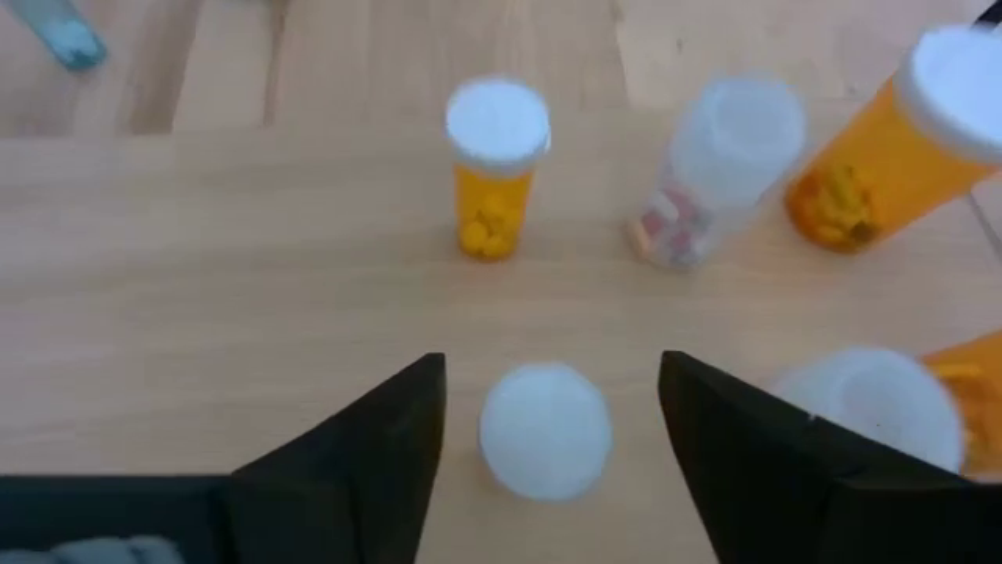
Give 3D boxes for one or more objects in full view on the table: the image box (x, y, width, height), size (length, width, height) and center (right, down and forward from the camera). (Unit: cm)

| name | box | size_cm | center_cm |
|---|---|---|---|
| orange pill bottle | [446, 77, 104, 185] | [2.5, 2.5, 6.1] | [-0.3, -2.9, 15.6] |

